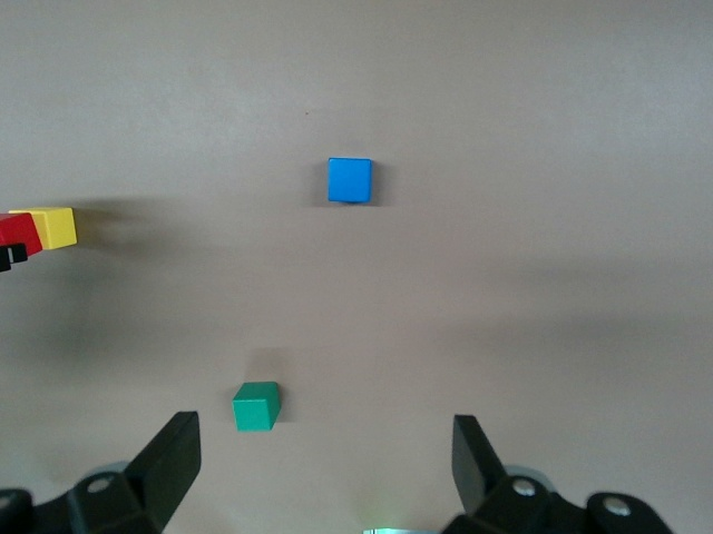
Operator: Tell me how far the end effector's fingertips are from the blue block located at (350, 175). (in centimeters) Answer in JSON.
Robot: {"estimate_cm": 37.7}
